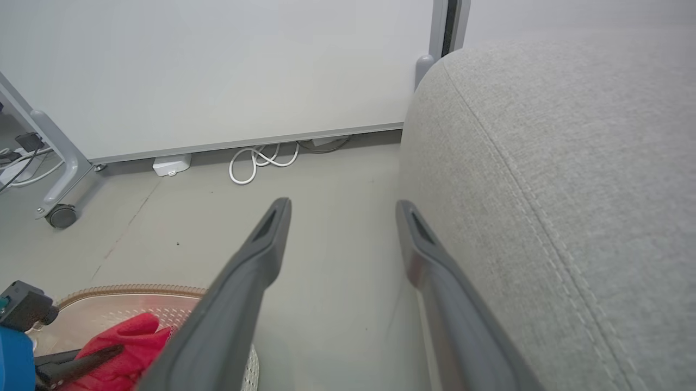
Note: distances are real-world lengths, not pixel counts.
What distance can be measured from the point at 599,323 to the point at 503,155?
0.112 metres

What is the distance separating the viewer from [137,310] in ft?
1.179

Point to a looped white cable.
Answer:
[255,163]

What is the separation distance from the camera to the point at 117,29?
0.511m

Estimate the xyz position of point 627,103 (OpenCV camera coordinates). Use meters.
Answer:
(0.191, -0.061, 0.169)

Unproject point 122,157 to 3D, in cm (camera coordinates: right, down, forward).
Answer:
(-63.6, -10.4, 73.6)

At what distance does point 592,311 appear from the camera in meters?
0.109

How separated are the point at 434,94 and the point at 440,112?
3.9 cm

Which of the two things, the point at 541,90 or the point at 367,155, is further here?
the point at 367,155

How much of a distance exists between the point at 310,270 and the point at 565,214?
0.441 m

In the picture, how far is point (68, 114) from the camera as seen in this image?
634 mm

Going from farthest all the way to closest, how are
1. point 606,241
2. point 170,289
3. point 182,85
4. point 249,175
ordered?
1. point 249,175
2. point 182,85
3. point 170,289
4. point 606,241

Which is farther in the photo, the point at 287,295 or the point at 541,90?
the point at 287,295

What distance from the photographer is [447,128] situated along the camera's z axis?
248 millimetres

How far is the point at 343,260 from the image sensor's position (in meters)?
0.520

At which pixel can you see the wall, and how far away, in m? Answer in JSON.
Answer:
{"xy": [218, 65], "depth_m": 0.576}

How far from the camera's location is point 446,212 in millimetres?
219

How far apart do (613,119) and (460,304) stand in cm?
19.1

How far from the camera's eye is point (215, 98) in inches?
24.77
